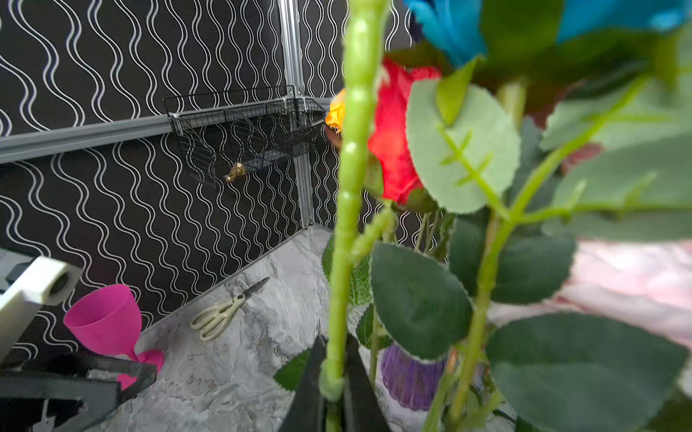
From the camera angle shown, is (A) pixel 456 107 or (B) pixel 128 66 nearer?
(A) pixel 456 107

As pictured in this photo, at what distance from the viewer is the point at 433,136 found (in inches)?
3.07

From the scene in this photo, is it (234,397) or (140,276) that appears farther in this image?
(140,276)

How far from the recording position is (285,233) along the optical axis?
885 millimetres

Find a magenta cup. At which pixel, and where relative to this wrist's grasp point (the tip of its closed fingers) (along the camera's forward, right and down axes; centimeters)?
[105, 321], offset (27.3, -34.5, 10.9)

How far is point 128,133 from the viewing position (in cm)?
44.9

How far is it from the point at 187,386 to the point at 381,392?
34.6 centimetres

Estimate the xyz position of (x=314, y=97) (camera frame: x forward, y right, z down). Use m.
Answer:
(0.712, -0.055, -0.308)

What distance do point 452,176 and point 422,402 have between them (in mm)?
424

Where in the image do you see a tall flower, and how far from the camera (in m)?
(348, 168), 0.054 m

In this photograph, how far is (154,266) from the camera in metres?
0.569

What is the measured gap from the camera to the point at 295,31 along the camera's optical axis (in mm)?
668

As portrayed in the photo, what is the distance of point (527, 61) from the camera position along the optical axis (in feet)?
0.211

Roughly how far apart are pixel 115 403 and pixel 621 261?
0.853 ft

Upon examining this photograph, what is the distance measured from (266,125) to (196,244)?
1.176 feet

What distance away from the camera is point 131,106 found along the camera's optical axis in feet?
1.499

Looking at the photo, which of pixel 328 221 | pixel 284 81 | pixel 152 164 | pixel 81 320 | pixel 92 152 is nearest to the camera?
pixel 81 320

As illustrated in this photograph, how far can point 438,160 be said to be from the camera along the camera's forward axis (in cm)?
7.8

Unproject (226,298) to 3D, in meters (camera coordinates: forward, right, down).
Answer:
(0.606, -0.267, 0.208)
